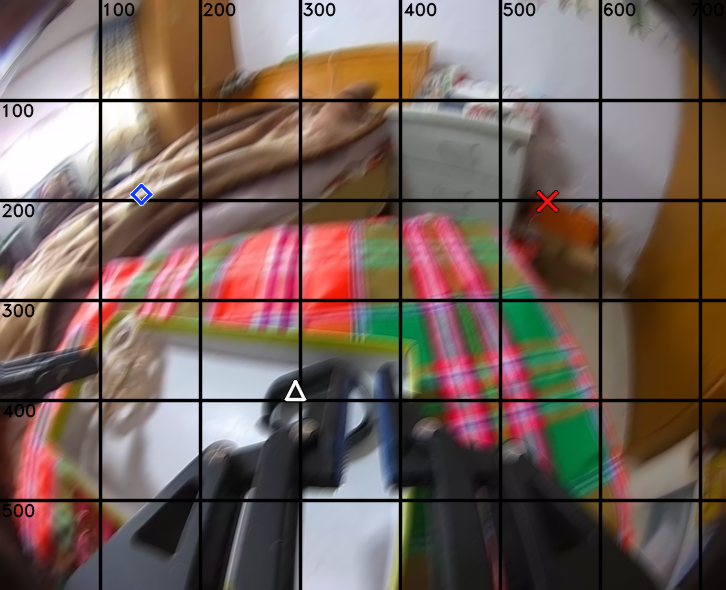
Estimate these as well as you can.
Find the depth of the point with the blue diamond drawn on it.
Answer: 614 mm
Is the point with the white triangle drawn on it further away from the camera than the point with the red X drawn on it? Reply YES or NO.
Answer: NO
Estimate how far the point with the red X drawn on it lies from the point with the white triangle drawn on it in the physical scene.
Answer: 957 mm
